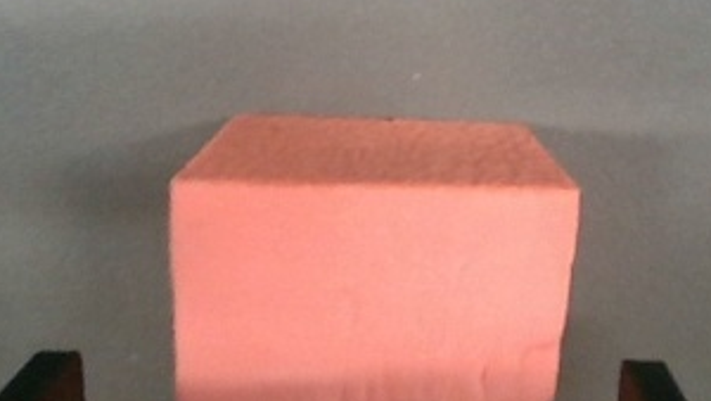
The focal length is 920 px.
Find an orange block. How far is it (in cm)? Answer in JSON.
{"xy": [373, 266], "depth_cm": 13.0}
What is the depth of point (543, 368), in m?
0.133
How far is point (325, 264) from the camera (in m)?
0.130
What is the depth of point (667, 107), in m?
0.186
